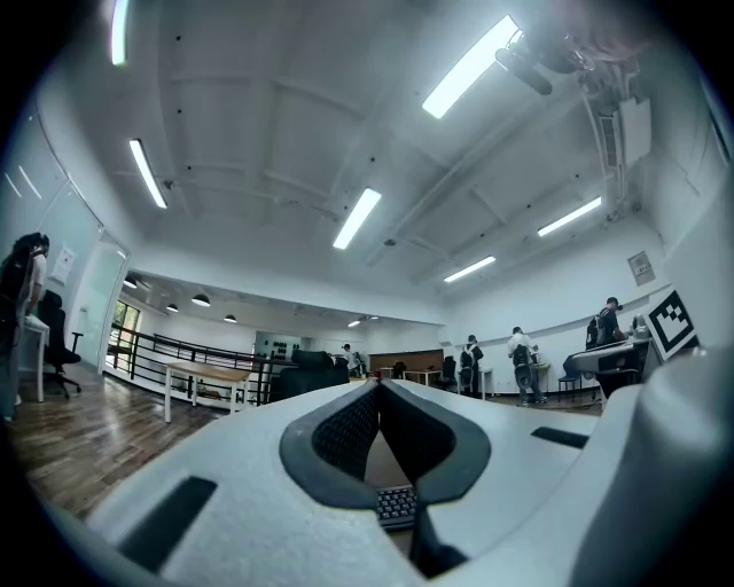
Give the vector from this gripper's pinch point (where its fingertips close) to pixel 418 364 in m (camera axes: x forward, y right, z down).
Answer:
(5.336, 1.564, 2.265)

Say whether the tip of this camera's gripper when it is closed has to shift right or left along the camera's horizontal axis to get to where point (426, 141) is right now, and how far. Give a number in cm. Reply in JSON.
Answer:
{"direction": "right", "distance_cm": 70.1}

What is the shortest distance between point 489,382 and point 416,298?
9.251 ft

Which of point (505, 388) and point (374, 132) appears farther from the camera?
point (505, 388)

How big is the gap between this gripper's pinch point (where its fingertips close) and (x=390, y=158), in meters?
2.73

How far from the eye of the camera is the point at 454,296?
482.6cm

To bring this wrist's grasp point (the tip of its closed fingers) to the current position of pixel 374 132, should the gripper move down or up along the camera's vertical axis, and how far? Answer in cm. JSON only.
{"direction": "up", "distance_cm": 208.4}

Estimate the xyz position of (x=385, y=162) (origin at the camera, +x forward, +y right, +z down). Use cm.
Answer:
(208.4, 21.3, -185.0)

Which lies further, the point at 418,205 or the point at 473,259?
the point at 473,259

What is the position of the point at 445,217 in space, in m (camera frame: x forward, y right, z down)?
(2.779, 1.317, -1.361)

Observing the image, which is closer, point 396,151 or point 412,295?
point 396,151

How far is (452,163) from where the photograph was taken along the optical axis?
6.411 ft

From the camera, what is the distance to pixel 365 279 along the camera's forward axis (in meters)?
4.00

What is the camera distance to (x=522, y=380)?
2.28 meters

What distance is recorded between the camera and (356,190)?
2.51m

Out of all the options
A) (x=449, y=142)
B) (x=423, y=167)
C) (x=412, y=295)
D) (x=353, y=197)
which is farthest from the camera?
(x=412, y=295)

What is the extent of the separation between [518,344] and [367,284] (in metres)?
3.31

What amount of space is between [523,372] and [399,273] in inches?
137.58

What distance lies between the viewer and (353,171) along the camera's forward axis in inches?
87.25

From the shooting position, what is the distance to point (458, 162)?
184.3cm

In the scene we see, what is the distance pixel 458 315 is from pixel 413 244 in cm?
261.7

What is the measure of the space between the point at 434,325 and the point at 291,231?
14.182 ft

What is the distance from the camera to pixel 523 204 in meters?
2.22

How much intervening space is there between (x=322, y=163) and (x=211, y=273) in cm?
267.4

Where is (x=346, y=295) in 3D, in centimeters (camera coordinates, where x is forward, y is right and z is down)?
(366.3, -50.4, 1.8)

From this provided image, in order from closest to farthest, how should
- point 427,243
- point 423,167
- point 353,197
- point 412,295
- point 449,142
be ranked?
point 449,142 < point 423,167 < point 353,197 < point 427,243 < point 412,295

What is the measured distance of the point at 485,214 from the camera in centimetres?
259.6
